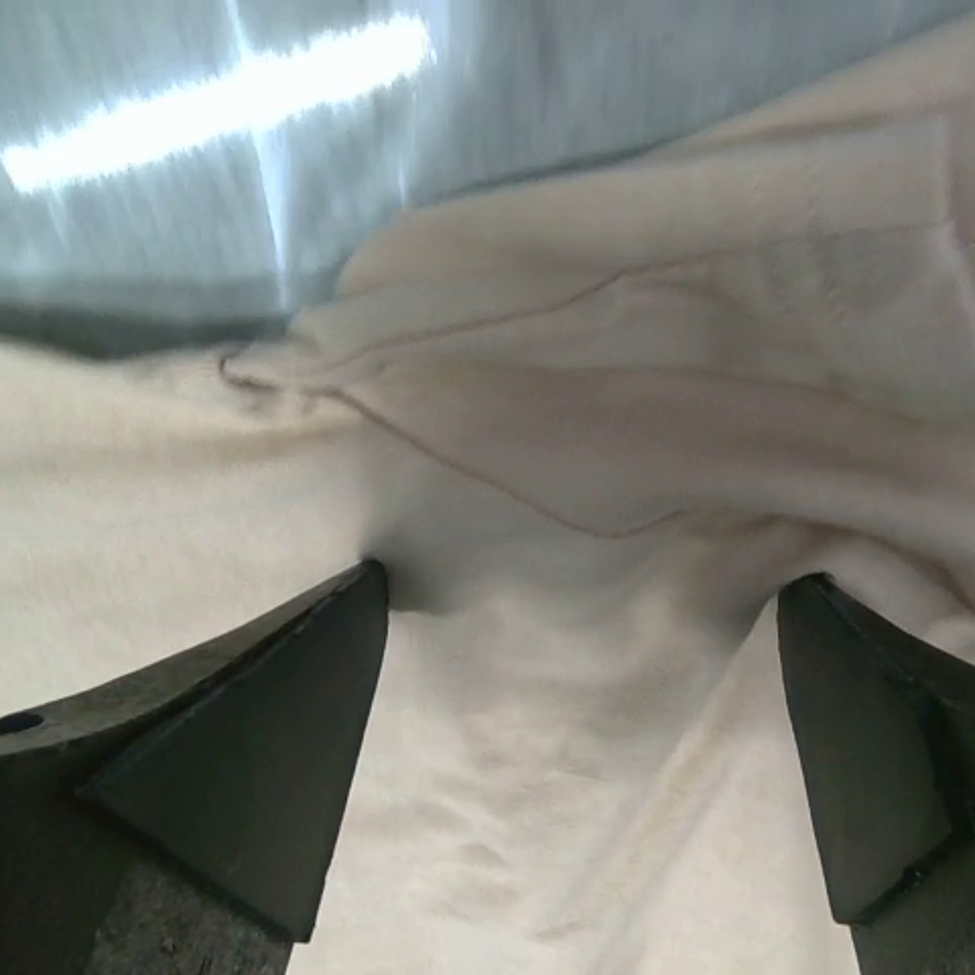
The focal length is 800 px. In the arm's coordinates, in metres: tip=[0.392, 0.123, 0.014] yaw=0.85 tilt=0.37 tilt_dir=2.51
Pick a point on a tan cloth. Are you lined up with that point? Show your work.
Tan cloth: at (896, 334)
Where the gripper would land: (578, 582)
Gap right in the image ≈ 0.050 m
Gap up in the image ≈ 0.049 m
Image right, in the arm's axes = (cos(yaw), sin(yaw)) = (cos(0.85), sin(0.85)) = (0.660, 0.751)
Image up, in the arm's axes = (-sin(yaw), cos(yaw)) = (-0.751, 0.660)
Move = gap right * image right + gap up * image up = 0.050 * (0.660, 0.751) + 0.049 * (-0.751, 0.660) = (-0.004, 0.070) m
Goal = tip + move = (0.392, 0.123) + (-0.004, 0.070) = (0.388, 0.193) m
Distance to move = sqrt((-0.004)^2 + 0.070^2) = 0.070 m
Lined up (within 0.02 m)? 0.070 >= 0.02, so no
